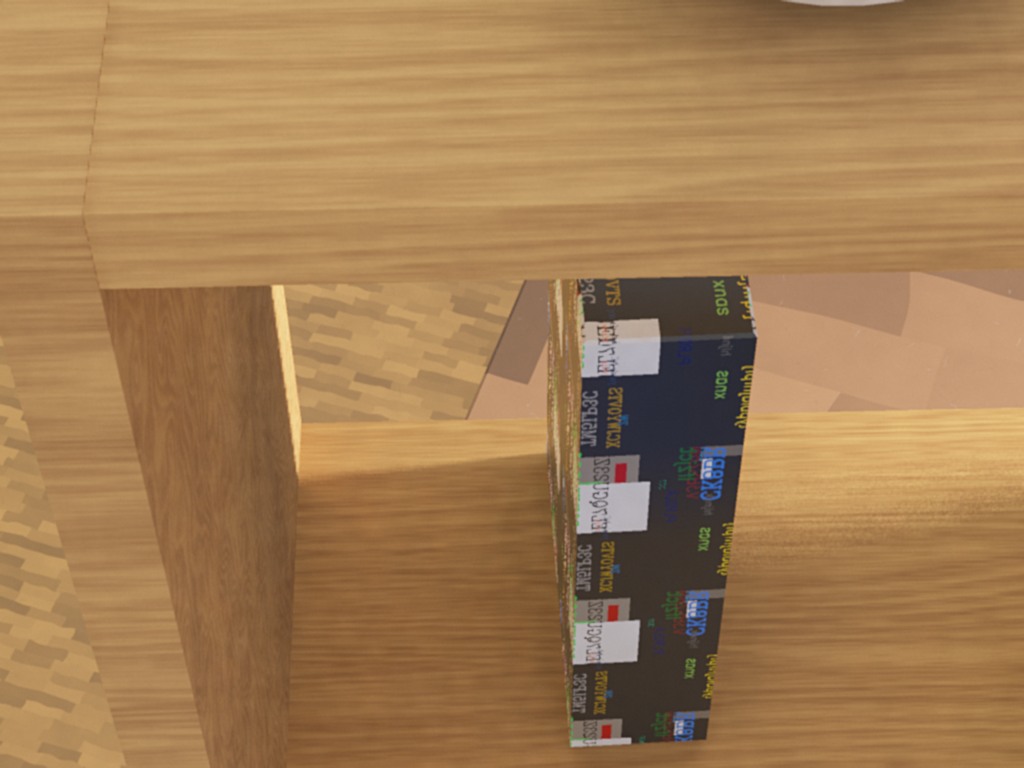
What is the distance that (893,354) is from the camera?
1.143 metres

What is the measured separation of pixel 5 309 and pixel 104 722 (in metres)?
1.774

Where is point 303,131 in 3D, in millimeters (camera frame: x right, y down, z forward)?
(-31, -38, 340)

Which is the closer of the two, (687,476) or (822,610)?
(687,476)

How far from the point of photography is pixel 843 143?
13.32 inches

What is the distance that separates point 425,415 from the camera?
2280 mm

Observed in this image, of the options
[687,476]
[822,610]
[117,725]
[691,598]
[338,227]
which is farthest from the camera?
[822,610]

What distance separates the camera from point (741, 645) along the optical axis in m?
0.652

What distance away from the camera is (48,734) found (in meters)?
2.058

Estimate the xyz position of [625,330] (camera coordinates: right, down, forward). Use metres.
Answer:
(0.025, -0.012, 0.491)

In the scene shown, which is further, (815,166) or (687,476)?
(687,476)

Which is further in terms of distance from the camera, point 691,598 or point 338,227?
point 691,598

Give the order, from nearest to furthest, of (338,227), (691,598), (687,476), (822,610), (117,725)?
(338,227)
(117,725)
(687,476)
(691,598)
(822,610)

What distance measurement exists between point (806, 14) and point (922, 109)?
0.087 feet

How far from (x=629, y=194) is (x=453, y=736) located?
329 millimetres

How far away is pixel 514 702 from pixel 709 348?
182mm

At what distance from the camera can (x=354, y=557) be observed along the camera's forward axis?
26.43 inches

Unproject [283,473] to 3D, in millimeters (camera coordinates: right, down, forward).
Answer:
(-65, 25, 639)

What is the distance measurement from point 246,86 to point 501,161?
4.2cm

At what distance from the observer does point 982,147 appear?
33.8cm

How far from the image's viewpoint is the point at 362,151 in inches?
13.30

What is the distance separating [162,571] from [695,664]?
228 millimetres

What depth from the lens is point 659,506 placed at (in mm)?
540
